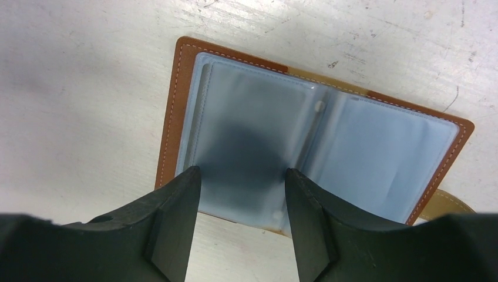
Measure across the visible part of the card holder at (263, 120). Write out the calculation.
Real size ≈ 16.2 cm
Edges: (166, 116), (432, 193)
Apparent size = √((432 - 166)² + (193 - 116)²) = 277 px
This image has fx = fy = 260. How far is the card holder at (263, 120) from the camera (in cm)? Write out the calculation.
Depth = focal length × real size / apparent size = 260 × 16.2 / 277 = 15.2 cm
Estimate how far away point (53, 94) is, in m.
0.15
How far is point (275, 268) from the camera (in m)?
0.19
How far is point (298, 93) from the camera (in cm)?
13.2
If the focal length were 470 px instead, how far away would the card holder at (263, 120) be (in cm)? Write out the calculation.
Depth = focal length × real size / apparent size = 470 × 16.2 / 277 = 27.5 cm
